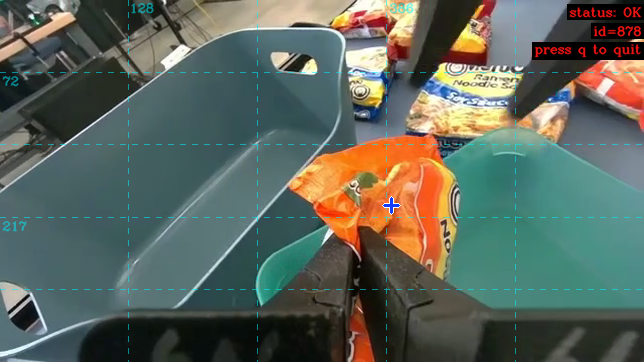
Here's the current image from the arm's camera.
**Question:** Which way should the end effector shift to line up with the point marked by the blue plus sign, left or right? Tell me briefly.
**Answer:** Right, as far as I can tell.

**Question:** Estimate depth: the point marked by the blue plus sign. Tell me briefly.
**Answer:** Its depth is about 107 mm.

